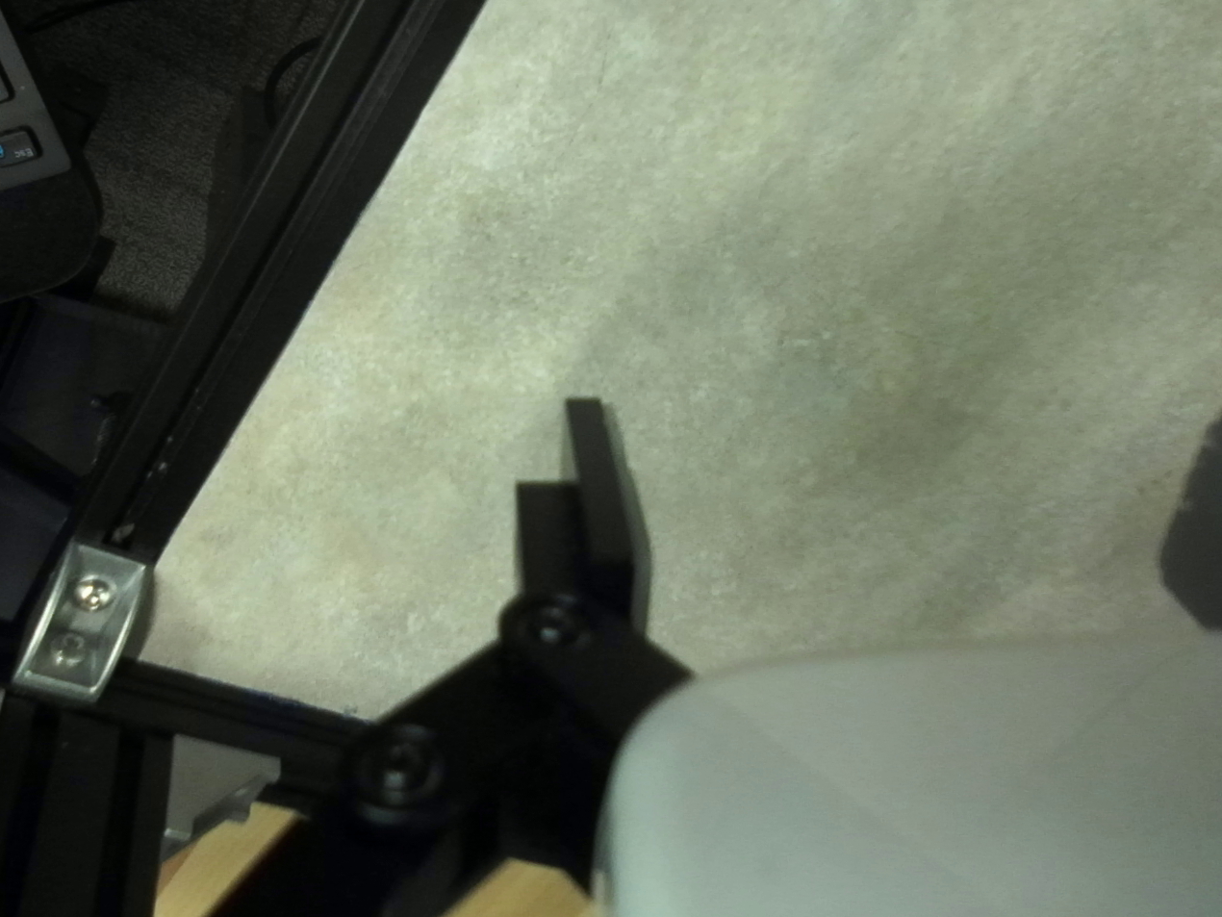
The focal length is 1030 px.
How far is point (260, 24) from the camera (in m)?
1.021
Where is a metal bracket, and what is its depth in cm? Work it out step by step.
Pixel: (79, 627)
Edges: (56, 697), (107, 550)
Size in the image = sqrt((107 - 56)**2 + (697 - 550)**2) = 156 px
Real size ~ 3.5 cm
Distance = focal length * real size / size in the image = 1030 * 3.5 / 156 = 23.1 cm
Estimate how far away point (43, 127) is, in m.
0.334
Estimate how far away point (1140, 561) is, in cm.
31.1
